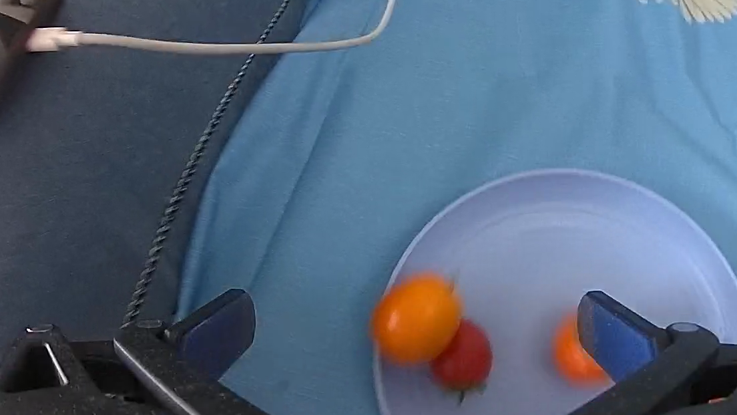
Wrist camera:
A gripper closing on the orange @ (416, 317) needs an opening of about 0.040 meters.
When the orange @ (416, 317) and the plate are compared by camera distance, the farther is the plate.
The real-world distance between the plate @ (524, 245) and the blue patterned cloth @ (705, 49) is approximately 0.255 meters.
